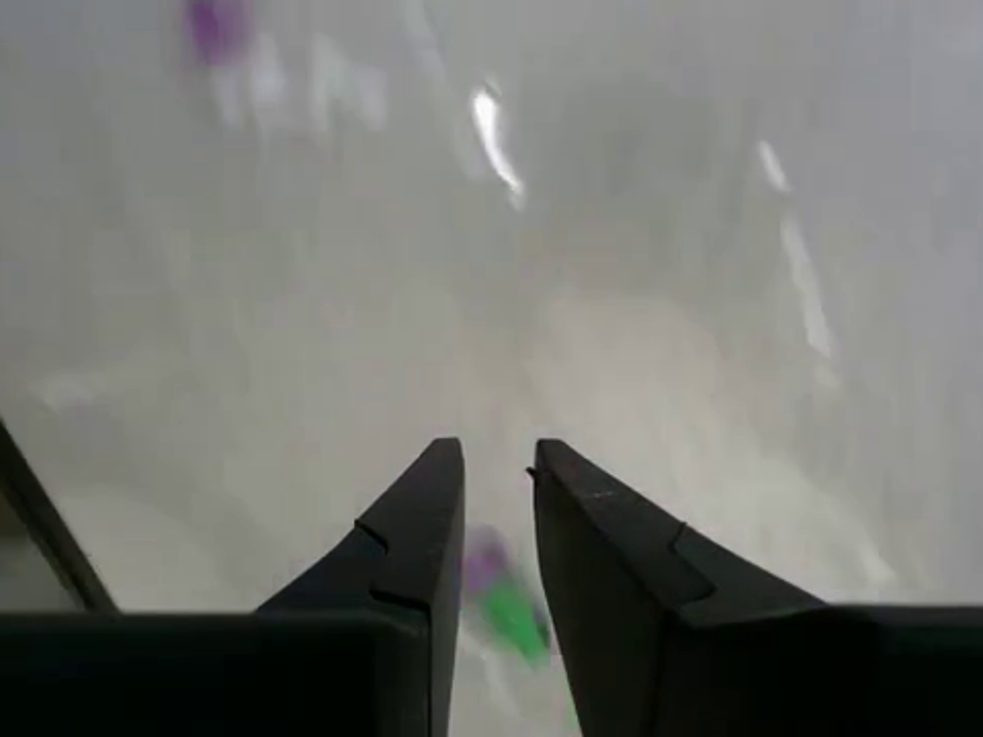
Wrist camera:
how far is the hand from the green-purple trinket at (504,600) at the finger tips
[A] 9 cm
[B] 15 cm
[B]
